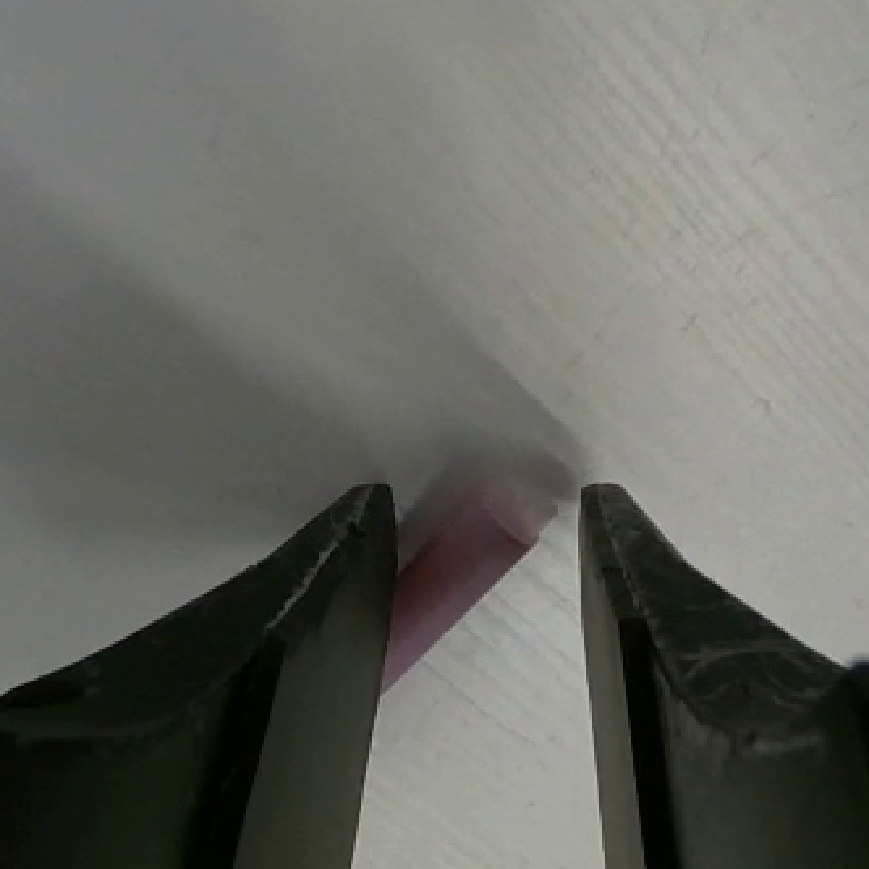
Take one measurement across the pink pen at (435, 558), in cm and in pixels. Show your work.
Actual size ~ 1.4 cm
Edges: (411, 534), (477, 600)
Apparent size = sqrt((477 - 411)**2 + (600 - 534)**2) = 93 px
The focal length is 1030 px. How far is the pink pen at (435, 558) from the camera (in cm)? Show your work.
Distance from the camera = focal length * actual size / apparent size = 1030 * 1.4 / 93 = 15.5 cm
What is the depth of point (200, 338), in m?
0.127
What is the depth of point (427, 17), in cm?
11.7
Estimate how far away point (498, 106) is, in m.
0.122
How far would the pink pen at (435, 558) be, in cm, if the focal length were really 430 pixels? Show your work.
Distance from the camera = focal length * actual size / apparent size = 430 * 1.4 / 93 = 6.5 cm
